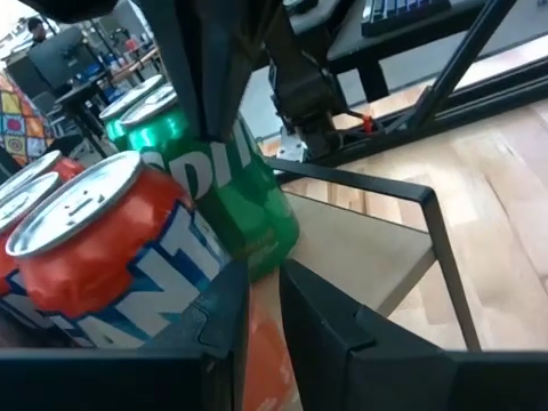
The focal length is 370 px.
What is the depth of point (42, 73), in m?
3.811
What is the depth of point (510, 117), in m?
0.461
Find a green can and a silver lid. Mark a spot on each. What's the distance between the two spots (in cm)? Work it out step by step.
Green can: at (223, 171), depth: about 19.2 cm
Silver lid: at (83, 199), depth: about 12.4 cm
Offset across the image: about 4.8 cm
Depth offset = 19.2 - 12.4 = 6.8 cm
Straight-line distance = sqrt(offset across the image^2 + depth offset^2) = sqrt(4.8^2 + 6.8^2) = 8.3 cm
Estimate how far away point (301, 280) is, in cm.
8.8
